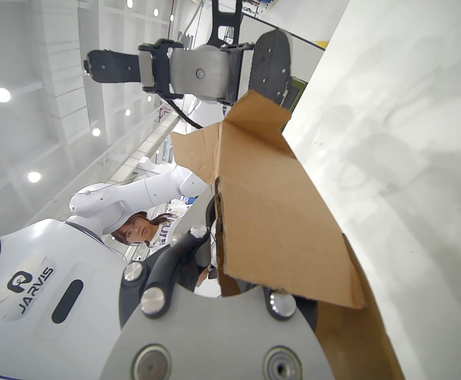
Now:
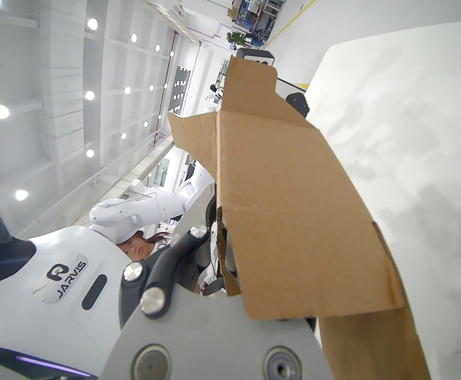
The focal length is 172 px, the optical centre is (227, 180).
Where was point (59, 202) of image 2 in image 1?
[72, 182]
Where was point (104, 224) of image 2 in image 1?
[85, 214]
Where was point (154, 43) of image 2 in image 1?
[152, 7]
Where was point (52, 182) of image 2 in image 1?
[63, 163]
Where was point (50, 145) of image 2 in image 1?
[56, 126]
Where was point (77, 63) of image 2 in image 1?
[73, 36]
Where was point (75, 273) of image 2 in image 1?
[40, 282]
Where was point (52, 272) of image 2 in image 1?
[13, 282]
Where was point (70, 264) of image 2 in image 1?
[34, 271]
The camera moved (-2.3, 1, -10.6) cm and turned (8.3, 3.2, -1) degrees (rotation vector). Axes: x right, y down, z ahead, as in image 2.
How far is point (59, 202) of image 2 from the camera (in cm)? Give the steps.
In image 1: (72, 182)
Lens distortion: too large to triangulate
Estimated depth: about 394.4 cm
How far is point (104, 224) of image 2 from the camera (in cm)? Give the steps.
In image 1: (85, 214)
Lens distortion: too large to triangulate
Estimated depth: about 48.8 cm
